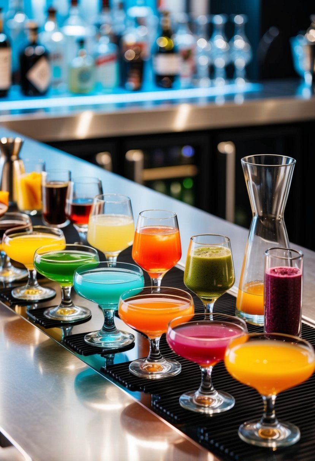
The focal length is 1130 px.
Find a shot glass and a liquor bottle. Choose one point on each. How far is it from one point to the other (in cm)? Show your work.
Shot glass: at (283, 290), depth ~ 150.6 cm
Liquor bottle: at (55, 49), depth ~ 364.8 cm
Gap in the image plane ~ 82.7 cm
Depth gap = 364.8 - 150.6 = 214.2 cm
Distance = sqrt(gap in the image plane**2 + depth gap**2) = sqrt(82.7**2 + 214.2**2) = 229.6 cm
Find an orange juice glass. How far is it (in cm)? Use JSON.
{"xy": [269, 381], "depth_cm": 131.4}
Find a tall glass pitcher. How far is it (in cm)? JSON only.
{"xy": [262, 226], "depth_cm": 166.5}
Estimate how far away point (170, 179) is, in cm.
367.5
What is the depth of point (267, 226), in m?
1.66
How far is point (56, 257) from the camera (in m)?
1.72
